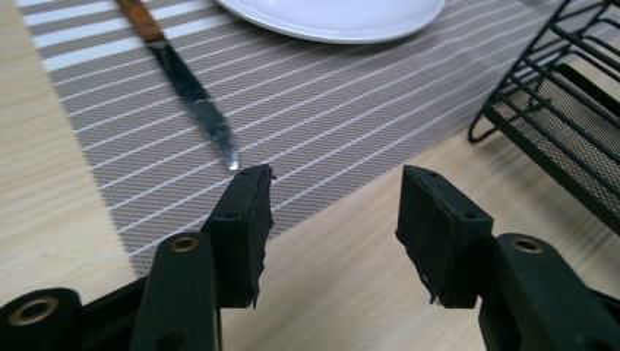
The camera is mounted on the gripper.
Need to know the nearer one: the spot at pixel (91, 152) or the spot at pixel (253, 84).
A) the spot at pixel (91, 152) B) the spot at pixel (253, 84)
A)
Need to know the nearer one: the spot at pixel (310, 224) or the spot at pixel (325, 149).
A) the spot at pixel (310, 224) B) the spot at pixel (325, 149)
A)
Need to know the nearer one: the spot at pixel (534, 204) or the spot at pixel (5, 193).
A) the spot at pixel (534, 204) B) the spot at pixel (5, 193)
B)
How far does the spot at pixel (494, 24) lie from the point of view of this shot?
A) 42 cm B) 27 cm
B)
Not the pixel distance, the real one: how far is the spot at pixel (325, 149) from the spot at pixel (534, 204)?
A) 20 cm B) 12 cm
B)
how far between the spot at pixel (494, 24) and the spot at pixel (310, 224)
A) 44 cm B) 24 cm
B)
